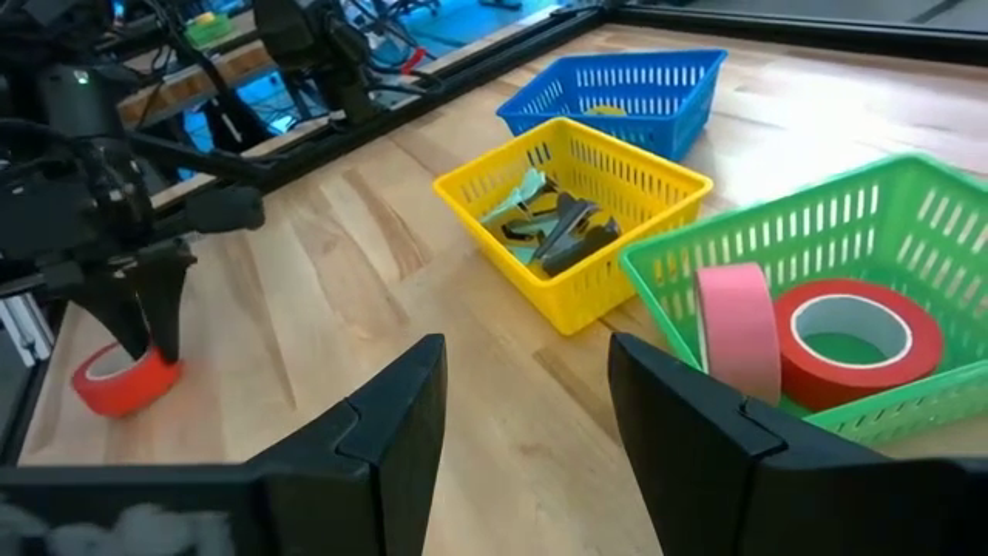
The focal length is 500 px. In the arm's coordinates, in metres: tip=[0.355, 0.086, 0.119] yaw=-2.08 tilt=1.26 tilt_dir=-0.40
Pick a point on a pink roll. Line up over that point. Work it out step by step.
Pink roll: pixel (737, 323)
Where the gripper would land: below the picture
Gap right in the picture ≈ 0.062 m
Gap up in the picture ≈ 0.069 m
Picture right, in the arm's axes = (cos(yaw), sin(yaw)) = (cos(-2.08), sin(-2.08)) = (-0.487, -0.873)
Picture up, in the arm's axes = (-sin(yaw), cos(yaw)) = (0.873, -0.487)
Move = gap right · picture right + gap up · picture up = 0.062 · (-0.487, -0.873) + 0.069 · (0.873, -0.487) = (0.030, -0.088) m
New position = tip + move = (0.355, 0.086) + (0.030, -0.088) = (0.385, -0.002) m
Length of the move = √(0.030² + (-0.088)²) = 0.093 m
Lined up before the move (within 0.02 m)? 0.093 ≥ 0.02, so no
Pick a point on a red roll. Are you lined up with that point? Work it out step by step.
Red roll: pixel (857, 334)
Where the gripper would land: below the picture
Gap right in the picture ≈ 0.120 m
Gap up in the picture ≈ 0.087 m
Picture right, in the arm's axes = (cos(yaw), sin(yaw)) = (cos(-2.08), sin(-2.08)) = (-0.487, -0.873)
Picture up, in the arm's axes = (-sin(yaw), cos(yaw)) = (0.873, -0.487)
Move = gap right · picture right + gap up · picture up = 0.120 · (-0.487, -0.873) + 0.087 · (0.873, -0.487) = (0.018, -0.147) m
New position = tip + move = (0.355, 0.086) + (0.018, -0.147) = (0.373, -0.061) m
Length of the move = √(0.018² + (-0.147)²) = 0.148 m
Lined up (within 0.02 m)? 0.148 ≥ 0.02, so no
